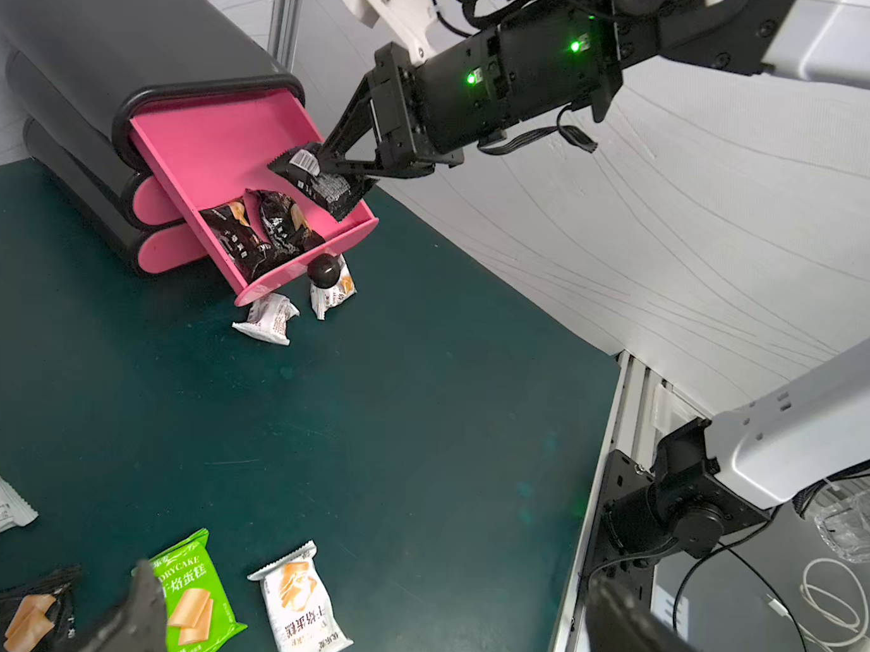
To center on the black packet at <337, 192>, the arm must translate left.
Seen from the hand camera, aiming at the black packet at <337, 192> calls for a shift up.
Depth-wise, along the approach, the black packet at <337, 192> lies in front of the fingers by 0.31m.
